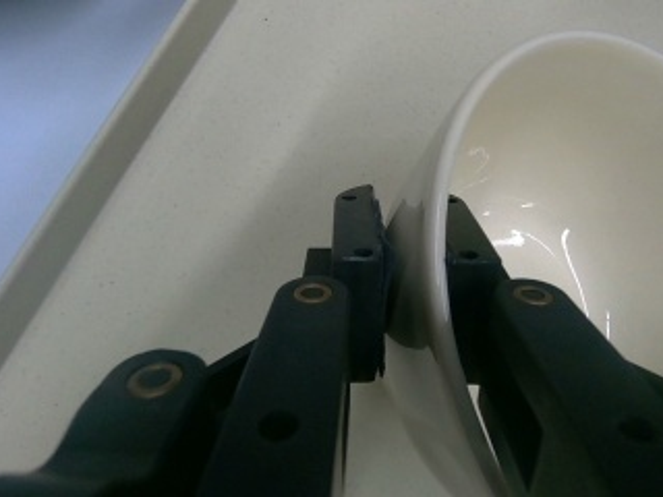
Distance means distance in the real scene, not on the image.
Going straight from pixel (272, 172) to pixel (645, 264) covers 12 cm.
Comparing pixel (645, 264) with pixel (485, 27), the nearer to the camera is pixel (645, 264).
From pixel (3, 112) to pixel (581, 214) it is 18 cm.
Measured from the camera, pixel (3, 112) is 15 cm away.
Pixel (272, 172) appears at a camera distance of 15 cm.
